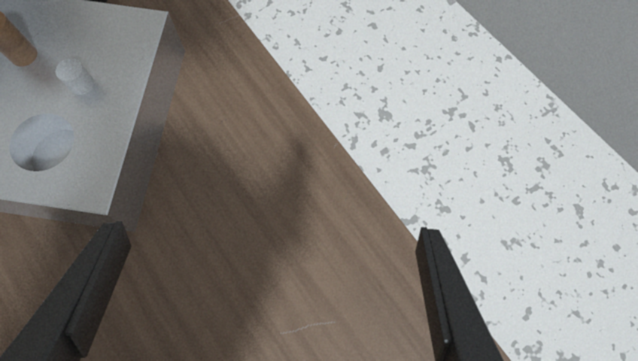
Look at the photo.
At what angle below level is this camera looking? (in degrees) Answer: 71 degrees
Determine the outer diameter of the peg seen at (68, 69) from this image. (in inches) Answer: 0.4 in
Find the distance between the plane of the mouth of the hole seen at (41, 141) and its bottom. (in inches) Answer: 0.6 in
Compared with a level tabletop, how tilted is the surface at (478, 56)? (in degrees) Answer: 0 degrees
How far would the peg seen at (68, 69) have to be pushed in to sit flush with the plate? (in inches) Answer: 0.4 in
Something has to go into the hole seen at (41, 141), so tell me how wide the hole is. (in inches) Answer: 0.9 in
